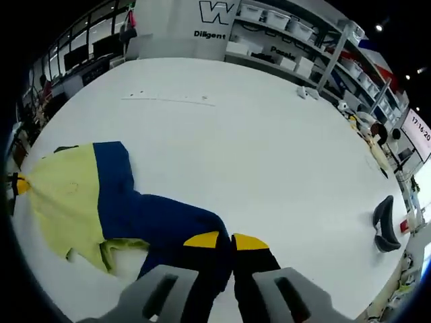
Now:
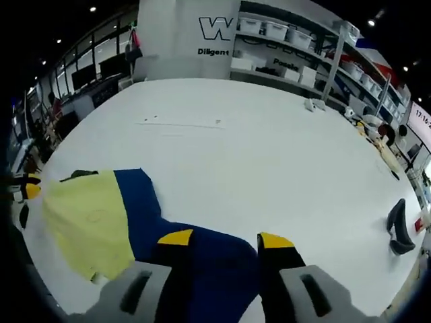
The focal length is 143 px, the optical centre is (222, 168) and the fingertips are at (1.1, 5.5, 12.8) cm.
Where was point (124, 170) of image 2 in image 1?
[103, 143]
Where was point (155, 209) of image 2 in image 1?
[129, 181]
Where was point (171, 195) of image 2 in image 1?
[146, 168]
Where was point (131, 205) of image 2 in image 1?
[105, 176]
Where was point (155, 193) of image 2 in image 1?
[130, 166]
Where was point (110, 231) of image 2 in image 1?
[81, 203]
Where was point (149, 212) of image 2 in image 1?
[121, 184]
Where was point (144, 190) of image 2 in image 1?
[120, 162]
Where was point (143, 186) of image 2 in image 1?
[119, 158]
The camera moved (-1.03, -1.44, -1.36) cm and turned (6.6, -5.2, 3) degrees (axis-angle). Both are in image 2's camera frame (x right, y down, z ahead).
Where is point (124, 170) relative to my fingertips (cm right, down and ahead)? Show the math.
In image 1: (103, 143)
Lens distortion: too large to triangulate
Estimated depth: about 22.8 cm
Right of the camera: about -19.1 cm
Down from the camera: about 0.4 cm
Offset = (right, down, depth) - fingertips = (-19.1, 0.4, 22.8) - (1.1, 5.5, 12.8) = (-20.2, -5.1, 10.0) cm
Between the fingers? no
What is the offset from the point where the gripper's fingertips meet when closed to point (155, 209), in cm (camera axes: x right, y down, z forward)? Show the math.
In image 1: (129, 181)
Lens distortion: too large to triangulate
Estimated depth: about 18.2 cm
Right of the camera: about -9.6 cm
Down from the camera: about 5.9 cm
Offset = (right, down, depth) - fingertips = (-9.6, 5.9, 18.2) - (1.1, 5.5, 12.8) = (-10.7, 0.4, 5.4) cm
Between the fingers? no
